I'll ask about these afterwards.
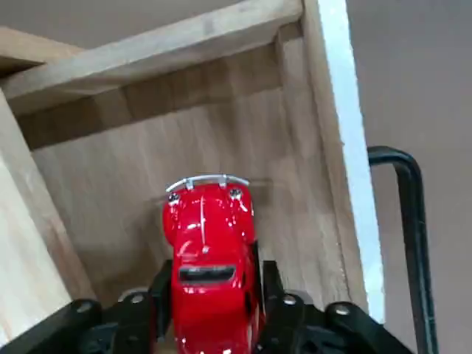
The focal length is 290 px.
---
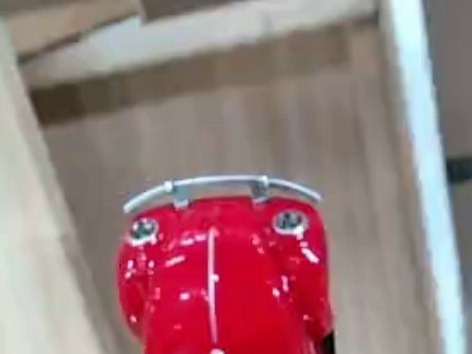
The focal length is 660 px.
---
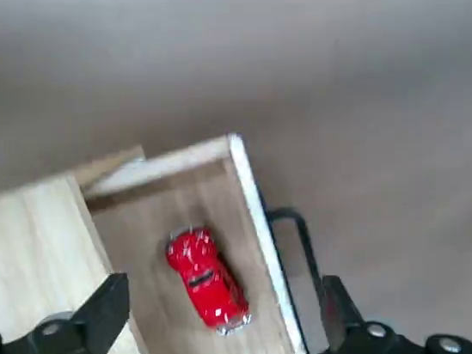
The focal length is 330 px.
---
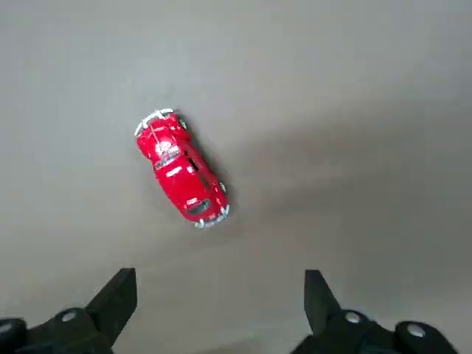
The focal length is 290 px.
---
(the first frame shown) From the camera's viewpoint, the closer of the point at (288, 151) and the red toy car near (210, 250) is the red toy car near (210, 250).
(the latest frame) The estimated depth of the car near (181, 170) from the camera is 24.9cm.
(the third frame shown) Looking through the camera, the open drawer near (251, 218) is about 29.5cm away.
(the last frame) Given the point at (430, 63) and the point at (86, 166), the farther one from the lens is the point at (86, 166).
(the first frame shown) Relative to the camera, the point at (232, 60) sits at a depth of 15.5cm.
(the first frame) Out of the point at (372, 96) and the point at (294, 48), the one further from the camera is the point at (372, 96).
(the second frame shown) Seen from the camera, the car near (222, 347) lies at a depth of 12.2cm.
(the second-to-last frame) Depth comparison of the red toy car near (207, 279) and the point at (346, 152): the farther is the point at (346, 152).
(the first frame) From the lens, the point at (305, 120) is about 13.6cm away.
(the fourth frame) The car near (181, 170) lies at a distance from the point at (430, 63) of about 23.1cm.
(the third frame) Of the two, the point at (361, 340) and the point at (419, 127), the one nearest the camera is the point at (361, 340).
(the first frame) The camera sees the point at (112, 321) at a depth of 9.5cm.
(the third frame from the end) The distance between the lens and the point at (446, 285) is 23.8cm.
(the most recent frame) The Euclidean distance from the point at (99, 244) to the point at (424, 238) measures 33.0cm.
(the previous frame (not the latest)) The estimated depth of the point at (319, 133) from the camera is 43.7cm.
